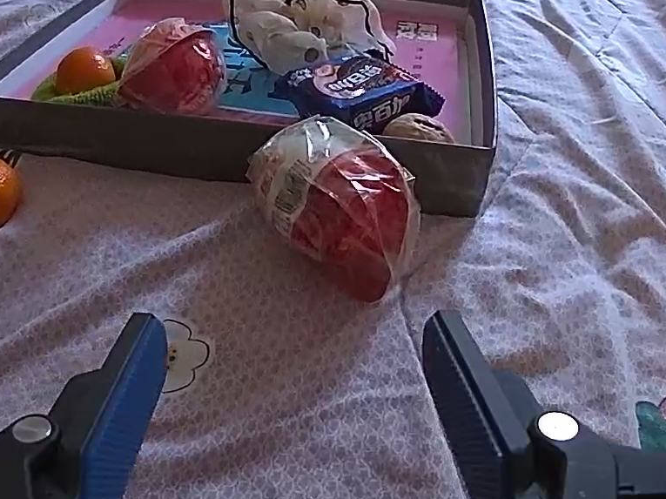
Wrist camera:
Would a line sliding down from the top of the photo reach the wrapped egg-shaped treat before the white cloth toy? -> No.
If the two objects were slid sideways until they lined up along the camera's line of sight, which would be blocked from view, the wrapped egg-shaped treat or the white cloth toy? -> The white cloth toy.
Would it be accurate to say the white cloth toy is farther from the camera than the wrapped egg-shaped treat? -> Yes.
